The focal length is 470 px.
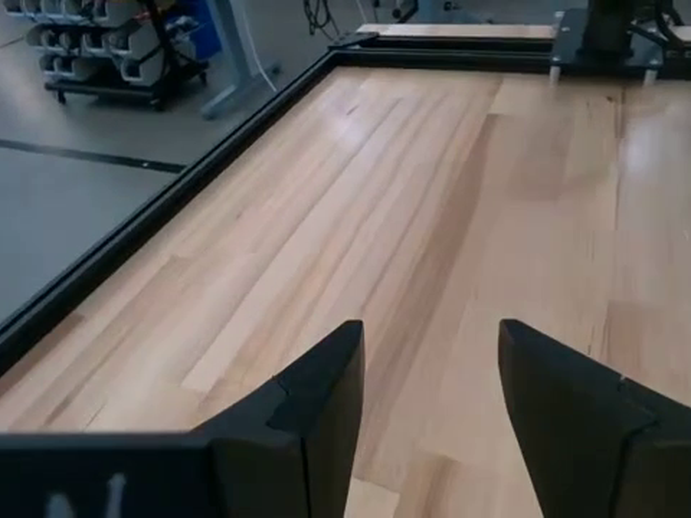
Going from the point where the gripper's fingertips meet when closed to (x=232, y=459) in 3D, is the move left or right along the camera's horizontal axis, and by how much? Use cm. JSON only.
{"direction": "left", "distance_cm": 3.1}

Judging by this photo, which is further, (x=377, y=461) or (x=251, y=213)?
(x=251, y=213)

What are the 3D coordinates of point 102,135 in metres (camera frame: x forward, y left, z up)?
(2.781, 1.363, 0.696)

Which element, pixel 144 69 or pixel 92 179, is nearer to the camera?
pixel 92 179

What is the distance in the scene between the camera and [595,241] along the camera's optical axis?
1.123 ft

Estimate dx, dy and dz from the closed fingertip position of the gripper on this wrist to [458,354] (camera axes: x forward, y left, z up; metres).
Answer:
(0.184, -0.051, -0.041)

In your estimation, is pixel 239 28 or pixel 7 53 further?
pixel 7 53

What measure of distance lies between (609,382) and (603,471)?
0.014 metres

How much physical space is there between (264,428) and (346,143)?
1.570 ft

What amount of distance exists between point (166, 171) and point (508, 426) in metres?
2.379

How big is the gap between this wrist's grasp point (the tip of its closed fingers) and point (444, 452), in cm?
16.7

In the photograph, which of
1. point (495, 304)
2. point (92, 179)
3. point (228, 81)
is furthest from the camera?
point (228, 81)

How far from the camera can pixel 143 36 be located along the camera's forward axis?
9.232 feet

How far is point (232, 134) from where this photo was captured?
0.544 m

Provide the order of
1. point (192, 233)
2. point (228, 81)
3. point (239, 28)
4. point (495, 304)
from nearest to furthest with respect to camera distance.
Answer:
point (495, 304) < point (192, 233) < point (239, 28) < point (228, 81)

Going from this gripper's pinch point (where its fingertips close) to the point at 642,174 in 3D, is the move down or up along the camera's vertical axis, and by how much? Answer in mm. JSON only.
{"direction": "up", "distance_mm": 96}

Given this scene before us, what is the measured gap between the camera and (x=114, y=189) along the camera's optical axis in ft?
7.597

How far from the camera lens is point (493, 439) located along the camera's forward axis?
247 mm

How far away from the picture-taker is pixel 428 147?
483 millimetres

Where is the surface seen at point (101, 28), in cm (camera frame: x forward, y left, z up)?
(277.6, 136.8, 130.5)

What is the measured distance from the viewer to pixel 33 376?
0.343 meters

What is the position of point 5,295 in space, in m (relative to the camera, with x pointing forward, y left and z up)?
(1.851, 1.256, -0.137)

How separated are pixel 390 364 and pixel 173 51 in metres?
3.199

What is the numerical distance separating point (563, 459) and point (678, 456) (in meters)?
0.028

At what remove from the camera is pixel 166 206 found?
1.516 feet

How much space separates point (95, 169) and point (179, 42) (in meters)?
1.101

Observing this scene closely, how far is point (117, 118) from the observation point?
294.6 cm
